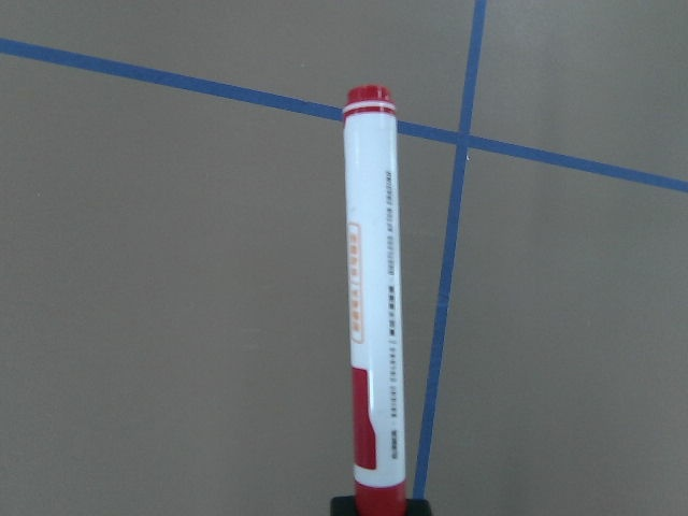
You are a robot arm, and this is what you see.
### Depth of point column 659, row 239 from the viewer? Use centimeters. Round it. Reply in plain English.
The distance from the camera to point column 659, row 239 is 46 centimetres.

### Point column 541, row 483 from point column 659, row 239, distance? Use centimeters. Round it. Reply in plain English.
The segment joining point column 541, row 483 and point column 659, row 239 has a length of 25 centimetres.

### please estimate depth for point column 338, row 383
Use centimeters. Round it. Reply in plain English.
In camera coordinates, point column 338, row 383 has a depth of 39 centimetres.

